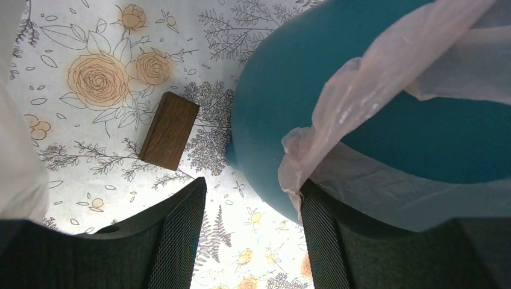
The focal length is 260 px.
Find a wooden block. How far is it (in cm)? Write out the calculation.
Pixel: (171, 126)
Edge pixels: (156, 165), (181, 97)
Apparent span = sqrt((181 - 156)**2 + (165 - 97)**2) = 72 px
True span ~ 5.9 cm
Depth = focal length * true span / apparent span = 260 * 5.9 / 72 = 21.3 cm
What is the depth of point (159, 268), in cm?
7.7
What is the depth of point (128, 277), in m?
0.061
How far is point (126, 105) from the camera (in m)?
0.203
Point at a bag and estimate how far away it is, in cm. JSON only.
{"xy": [425, 40], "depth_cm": 9.1}
